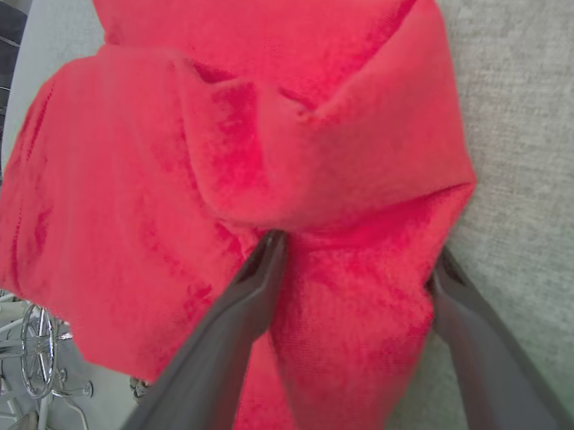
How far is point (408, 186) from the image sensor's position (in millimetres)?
83

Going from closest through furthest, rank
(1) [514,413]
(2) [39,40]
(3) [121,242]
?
(1) [514,413] → (3) [121,242] → (2) [39,40]

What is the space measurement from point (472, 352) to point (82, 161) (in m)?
0.176

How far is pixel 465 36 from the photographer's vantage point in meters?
0.082

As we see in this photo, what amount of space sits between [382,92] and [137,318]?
0.409 feet

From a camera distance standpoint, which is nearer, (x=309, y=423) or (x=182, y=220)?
(x=309, y=423)

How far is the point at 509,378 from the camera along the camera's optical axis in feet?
0.186

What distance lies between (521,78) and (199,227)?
111 millimetres

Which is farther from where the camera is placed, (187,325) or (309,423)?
(187,325)

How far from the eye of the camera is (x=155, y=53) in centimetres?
13.5

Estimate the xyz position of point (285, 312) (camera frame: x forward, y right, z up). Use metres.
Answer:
(0.108, 0.000, -0.032)

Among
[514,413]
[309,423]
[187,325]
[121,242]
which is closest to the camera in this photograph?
[514,413]

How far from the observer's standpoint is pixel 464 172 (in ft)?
0.264

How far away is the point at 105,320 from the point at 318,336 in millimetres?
96

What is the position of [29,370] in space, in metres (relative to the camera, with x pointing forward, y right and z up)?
(0.948, -0.675, -0.411)

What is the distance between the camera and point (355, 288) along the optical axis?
0.097 metres

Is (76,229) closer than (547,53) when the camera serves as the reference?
No

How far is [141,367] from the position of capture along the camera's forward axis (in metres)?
0.139

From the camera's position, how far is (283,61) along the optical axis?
0.112m

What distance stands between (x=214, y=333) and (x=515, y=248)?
2.96 inches

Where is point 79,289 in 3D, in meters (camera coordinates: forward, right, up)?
(0.158, -0.090, -0.033)

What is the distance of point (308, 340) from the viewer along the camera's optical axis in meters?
0.104
